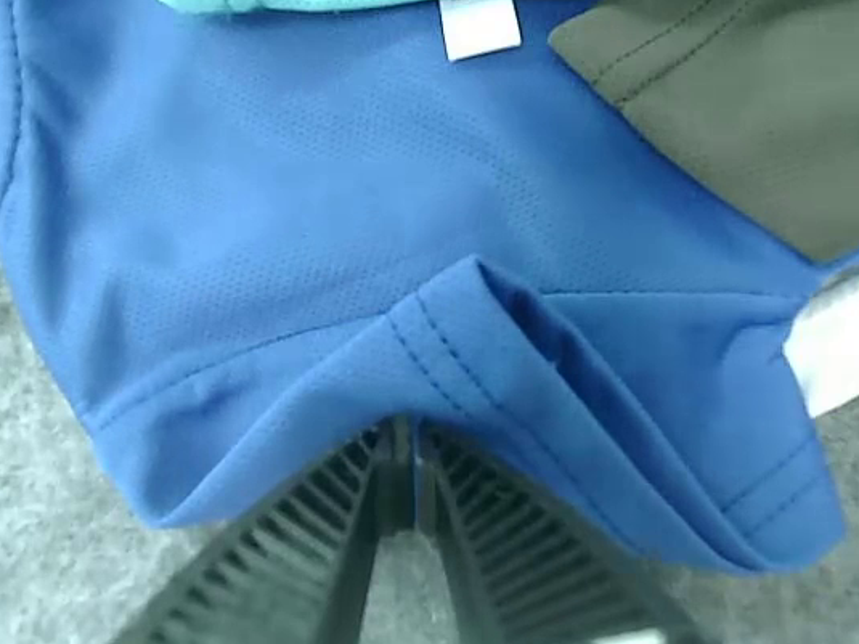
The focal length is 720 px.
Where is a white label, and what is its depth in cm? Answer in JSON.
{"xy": [479, 23], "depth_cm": 13.8}
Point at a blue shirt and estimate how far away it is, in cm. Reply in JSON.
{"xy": [264, 203], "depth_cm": 13.2}
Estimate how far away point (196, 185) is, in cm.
13.3
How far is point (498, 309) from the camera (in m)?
0.114
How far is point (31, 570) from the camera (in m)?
0.143
